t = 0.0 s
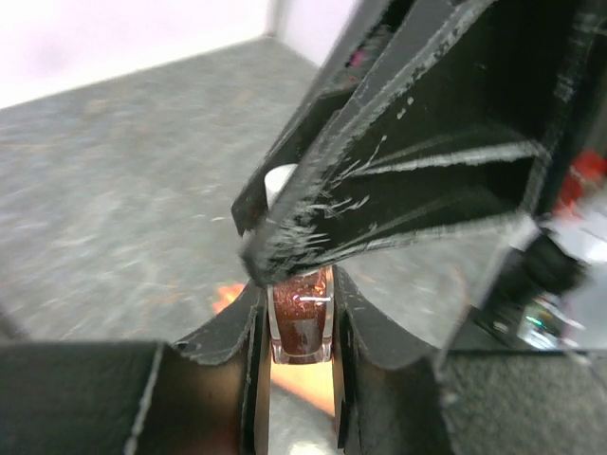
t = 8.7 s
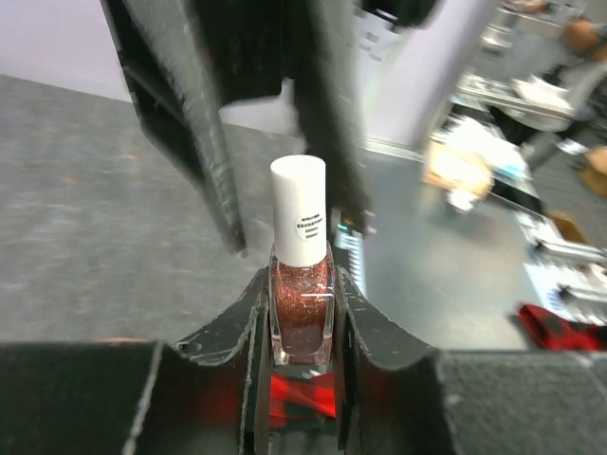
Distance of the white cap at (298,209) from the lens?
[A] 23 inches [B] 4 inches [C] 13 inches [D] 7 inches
B
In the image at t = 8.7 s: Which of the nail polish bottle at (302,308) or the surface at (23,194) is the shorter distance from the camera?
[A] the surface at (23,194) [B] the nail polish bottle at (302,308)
B
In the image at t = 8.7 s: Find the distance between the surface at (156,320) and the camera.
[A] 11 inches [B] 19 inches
B
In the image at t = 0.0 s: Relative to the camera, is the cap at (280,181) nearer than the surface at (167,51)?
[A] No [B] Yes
B
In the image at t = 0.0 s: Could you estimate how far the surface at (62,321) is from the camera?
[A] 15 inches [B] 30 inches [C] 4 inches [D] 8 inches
A
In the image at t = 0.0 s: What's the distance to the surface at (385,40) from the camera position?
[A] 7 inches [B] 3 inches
B
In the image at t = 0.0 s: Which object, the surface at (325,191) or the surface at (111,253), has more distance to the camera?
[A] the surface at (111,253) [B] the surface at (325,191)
A
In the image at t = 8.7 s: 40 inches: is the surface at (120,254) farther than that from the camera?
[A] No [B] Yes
A
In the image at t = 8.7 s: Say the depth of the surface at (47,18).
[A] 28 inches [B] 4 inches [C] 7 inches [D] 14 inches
A
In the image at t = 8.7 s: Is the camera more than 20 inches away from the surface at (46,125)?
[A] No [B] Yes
B
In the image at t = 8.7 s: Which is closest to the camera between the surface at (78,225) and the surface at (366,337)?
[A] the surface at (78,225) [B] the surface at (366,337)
B
